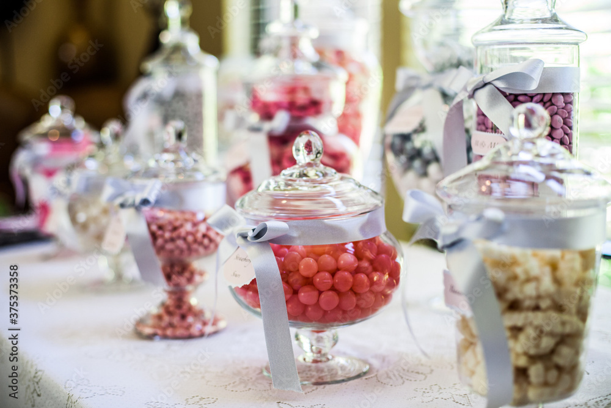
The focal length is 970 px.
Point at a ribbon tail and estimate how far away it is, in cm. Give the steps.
Position in the image: (274, 316)
Endpoints: (258, 243), (289, 389)
Size in the image = sqrt((289 - 258)^2 + (389 - 243)^2) = 149 px
Actual size: about 14.6 cm
Distance = focal length * actual size / size in the image = 970 * 14.6 / 149 = 95.0 cm
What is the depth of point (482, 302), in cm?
82.3
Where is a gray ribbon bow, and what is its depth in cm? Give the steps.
Position in the image: (272, 273)
Endpoints: (274, 387), (298, 220)
Size in the image = sqrt((298 - 274)^2 + (387 - 220)^2) = 169 px
Actual size: about 16.4 cm
Distance = focal length * actual size / size in the image = 970 * 16.4 / 169 = 94.1 cm
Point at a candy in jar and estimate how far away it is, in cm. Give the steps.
Position in the image: (313, 258)
Endpoints: (297, 139), (332, 383)
Size in the image = sqrt((332 - 297)^2 + (383 - 139)^2) = 246 px
Actual size: about 24.5 cm
Distance = focal length * actual size / size in the image = 970 * 24.5 / 246 = 96.6 cm
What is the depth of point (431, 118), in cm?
119.6
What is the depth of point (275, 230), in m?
0.93
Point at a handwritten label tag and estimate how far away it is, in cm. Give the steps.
Position in the image: (453, 293)
Endpoints: (444, 270), (460, 311)
Size in the image = sqrt((460 - 444)^2 + (311 - 270)^2) = 44 px
Actual size: about 4.1 cm
Distance = focal length * actual size / size in the image = 970 * 4.1 / 44 = 90.4 cm
